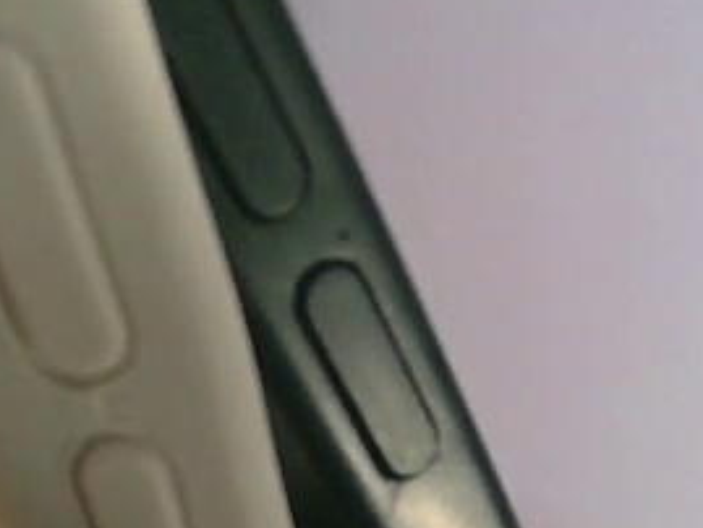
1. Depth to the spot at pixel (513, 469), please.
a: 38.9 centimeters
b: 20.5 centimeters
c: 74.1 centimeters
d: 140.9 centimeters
c
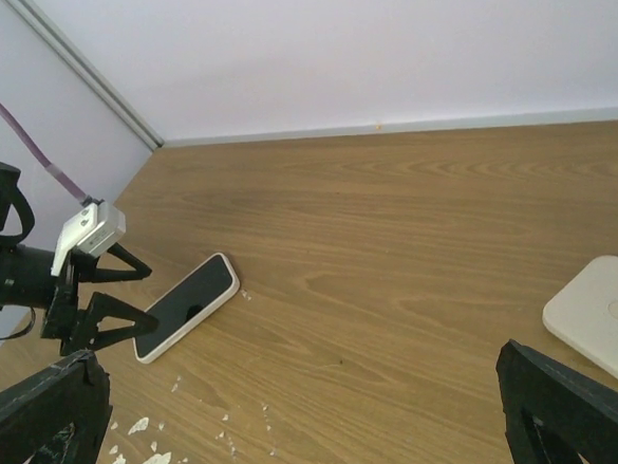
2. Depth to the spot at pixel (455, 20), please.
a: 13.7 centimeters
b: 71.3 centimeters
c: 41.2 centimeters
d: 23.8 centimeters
c
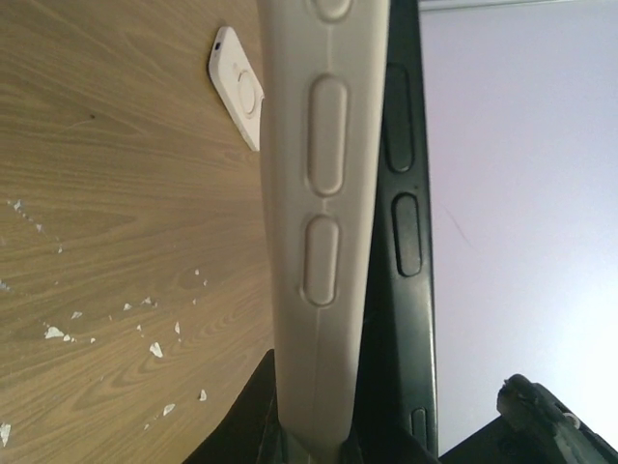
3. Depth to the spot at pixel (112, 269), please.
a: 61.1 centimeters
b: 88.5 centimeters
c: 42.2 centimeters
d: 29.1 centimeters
d
